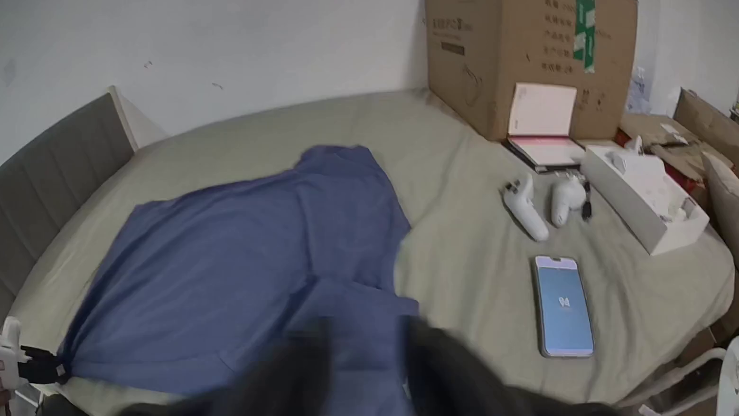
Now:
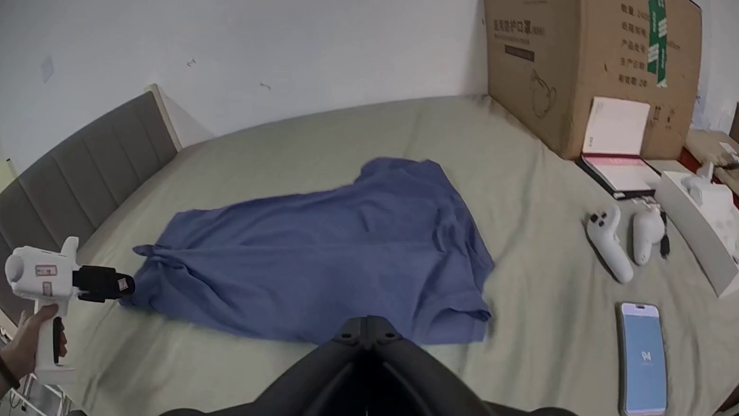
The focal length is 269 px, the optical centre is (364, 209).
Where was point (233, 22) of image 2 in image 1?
[188, 25]
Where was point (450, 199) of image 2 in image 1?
[377, 177]
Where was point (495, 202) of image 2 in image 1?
[417, 178]
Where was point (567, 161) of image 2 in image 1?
[493, 143]
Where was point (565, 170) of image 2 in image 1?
[489, 150]
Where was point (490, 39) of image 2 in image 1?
[430, 36]
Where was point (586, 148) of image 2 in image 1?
[512, 130]
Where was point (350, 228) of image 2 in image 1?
[288, 205]
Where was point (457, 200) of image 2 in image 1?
[383, 178]
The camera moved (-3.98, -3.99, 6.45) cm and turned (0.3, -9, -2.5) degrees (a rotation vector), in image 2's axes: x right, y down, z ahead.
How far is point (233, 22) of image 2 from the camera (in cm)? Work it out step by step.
Match in image 1: (188, 25)
Lens distortion: too large to triangulate
Estimated depth ~ 86.0 cm
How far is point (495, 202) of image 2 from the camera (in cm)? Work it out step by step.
Match in image 1: (417, 178)
Lens distortion: too large to triangulate
Estimated depth ~ 43.0 cm
